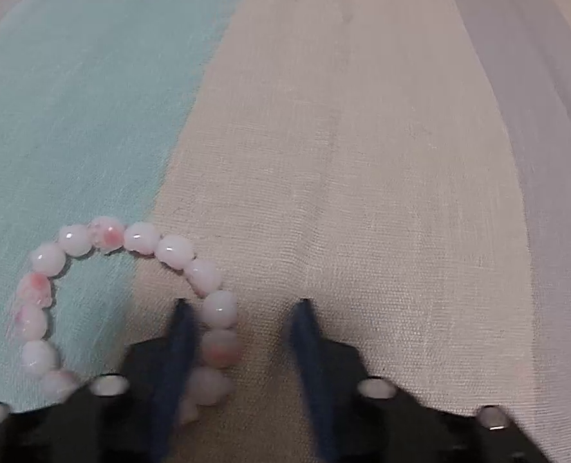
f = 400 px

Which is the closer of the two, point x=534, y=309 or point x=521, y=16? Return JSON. {"value": "point x=534, y=309"}
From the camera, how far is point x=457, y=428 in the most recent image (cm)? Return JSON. {"value_cm": 7.3}
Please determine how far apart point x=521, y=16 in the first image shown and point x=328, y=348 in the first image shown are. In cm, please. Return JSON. {"value_cm": 31.6}
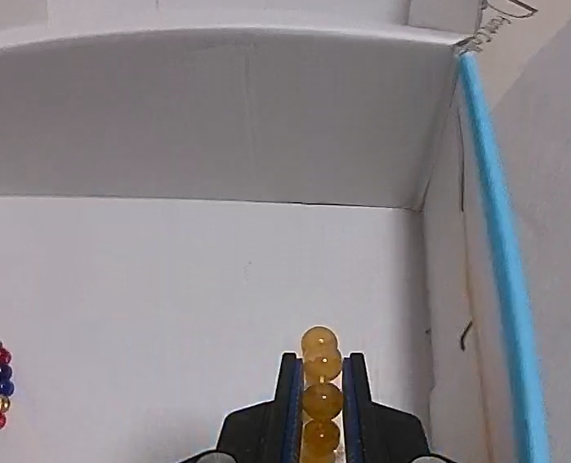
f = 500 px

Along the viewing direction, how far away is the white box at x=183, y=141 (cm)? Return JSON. {"value_cm": 26.7}
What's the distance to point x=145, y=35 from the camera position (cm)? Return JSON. {"value_cm": 21.4}
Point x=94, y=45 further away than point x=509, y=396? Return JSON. {"value": true}
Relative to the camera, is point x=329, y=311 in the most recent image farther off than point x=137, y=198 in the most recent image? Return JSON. {"value": false}
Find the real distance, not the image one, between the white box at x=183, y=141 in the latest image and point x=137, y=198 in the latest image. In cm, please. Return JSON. {"value_cm": 6.5}
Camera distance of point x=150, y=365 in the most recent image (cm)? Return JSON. {"value_cm": 25.1}
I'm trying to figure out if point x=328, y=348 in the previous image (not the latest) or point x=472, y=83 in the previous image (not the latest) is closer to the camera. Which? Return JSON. {"value": "point x=328, y=348 in the previous image (not the latest)"}
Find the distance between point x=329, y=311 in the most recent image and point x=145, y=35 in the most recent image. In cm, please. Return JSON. {"value_cm": 16.6}
